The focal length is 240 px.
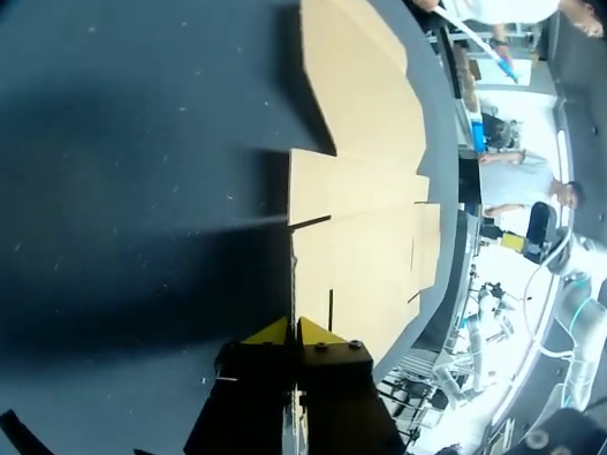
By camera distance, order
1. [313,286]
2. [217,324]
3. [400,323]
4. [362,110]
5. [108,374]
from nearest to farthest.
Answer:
[108,374] → [217,324] → [313,286] → [362,110] → [400,323]

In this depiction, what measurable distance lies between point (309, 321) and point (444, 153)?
49.9cm

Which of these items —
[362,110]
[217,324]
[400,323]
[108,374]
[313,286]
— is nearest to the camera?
[108,374]

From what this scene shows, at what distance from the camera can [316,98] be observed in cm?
14.3

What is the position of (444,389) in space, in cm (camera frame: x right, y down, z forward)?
(105.2, 117.6, 126.3)

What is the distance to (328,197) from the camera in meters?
0.153

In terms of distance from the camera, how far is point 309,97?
141 mm

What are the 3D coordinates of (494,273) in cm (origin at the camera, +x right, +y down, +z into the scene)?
(320.8, 73.3, 307.8)

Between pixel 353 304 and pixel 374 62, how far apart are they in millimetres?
229

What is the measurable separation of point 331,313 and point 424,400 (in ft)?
6.773

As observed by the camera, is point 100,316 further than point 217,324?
No

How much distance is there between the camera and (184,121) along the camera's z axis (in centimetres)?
8.9

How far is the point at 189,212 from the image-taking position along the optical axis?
0.096m

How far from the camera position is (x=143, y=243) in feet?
0.268

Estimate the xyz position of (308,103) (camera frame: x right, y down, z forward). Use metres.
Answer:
(0.004, -0.079, 0.140)

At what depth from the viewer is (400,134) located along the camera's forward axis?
0.779 feet

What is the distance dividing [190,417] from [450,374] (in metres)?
1.992

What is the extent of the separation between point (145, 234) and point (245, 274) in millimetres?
55

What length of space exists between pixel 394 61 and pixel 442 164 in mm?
281

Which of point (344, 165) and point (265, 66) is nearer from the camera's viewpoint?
point (265, 66)

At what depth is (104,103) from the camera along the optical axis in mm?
61

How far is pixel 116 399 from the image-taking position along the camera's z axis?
0.219 feet
